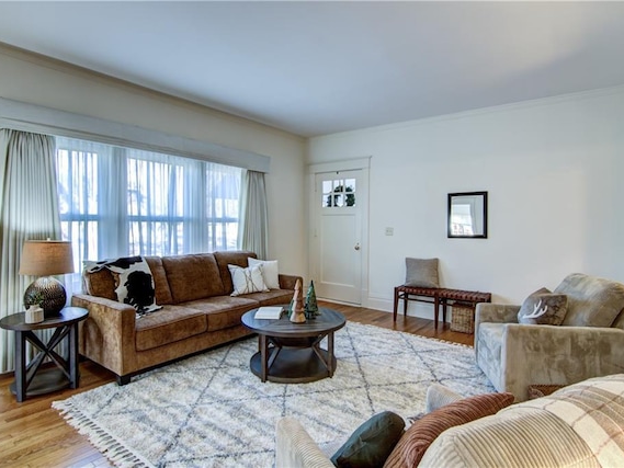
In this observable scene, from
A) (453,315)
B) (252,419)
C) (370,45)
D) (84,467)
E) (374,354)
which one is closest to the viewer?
(84,467)

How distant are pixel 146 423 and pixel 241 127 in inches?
149

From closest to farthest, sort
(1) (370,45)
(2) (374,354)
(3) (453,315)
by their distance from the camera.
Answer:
(1) (370,45) < (2) (374,354) < (3) (453,315)

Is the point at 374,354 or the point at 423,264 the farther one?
the point at 423,264

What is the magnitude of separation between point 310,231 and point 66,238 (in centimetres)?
352

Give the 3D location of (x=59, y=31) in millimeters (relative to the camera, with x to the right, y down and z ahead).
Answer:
(-1873, -1507, 2589)

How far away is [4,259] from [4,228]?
0.82 feet

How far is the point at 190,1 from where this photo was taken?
2204 millimetres

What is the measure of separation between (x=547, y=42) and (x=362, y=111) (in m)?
2.11

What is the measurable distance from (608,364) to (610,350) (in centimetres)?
9

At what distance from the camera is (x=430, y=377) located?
9.23 feet

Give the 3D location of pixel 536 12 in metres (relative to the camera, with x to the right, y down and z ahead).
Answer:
(1.50, -1.48, 2.27)

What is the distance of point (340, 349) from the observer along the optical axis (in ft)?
11.4

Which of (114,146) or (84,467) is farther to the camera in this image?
(114,146)

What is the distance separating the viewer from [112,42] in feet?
8.94

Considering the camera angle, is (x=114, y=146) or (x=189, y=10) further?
(x=114, y=146)

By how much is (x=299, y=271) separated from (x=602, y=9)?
4724 millimetres

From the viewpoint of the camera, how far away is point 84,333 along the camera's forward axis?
2.99 meters

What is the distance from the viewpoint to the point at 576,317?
2444 mm

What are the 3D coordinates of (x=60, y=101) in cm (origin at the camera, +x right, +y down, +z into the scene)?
(-229, -121, 319)

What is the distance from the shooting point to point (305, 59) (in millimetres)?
2966

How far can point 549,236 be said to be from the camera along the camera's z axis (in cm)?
384

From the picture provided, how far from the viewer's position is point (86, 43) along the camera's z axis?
275cm
